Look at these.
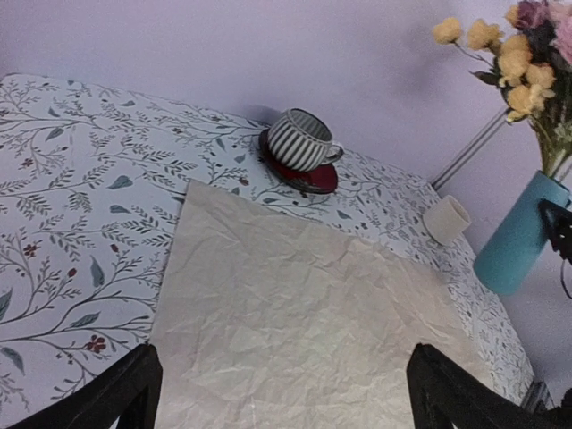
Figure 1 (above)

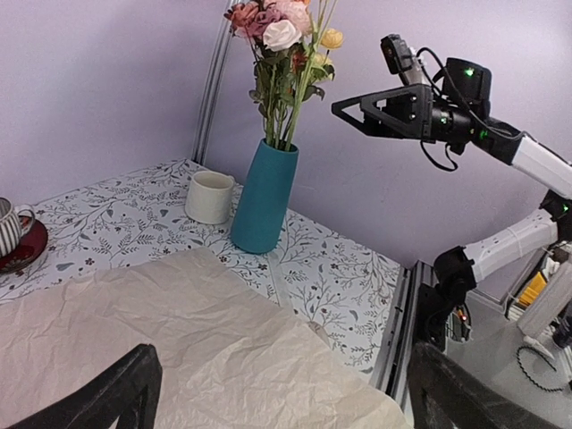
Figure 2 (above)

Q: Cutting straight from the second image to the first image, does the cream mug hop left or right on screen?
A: right
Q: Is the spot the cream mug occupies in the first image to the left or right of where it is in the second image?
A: right
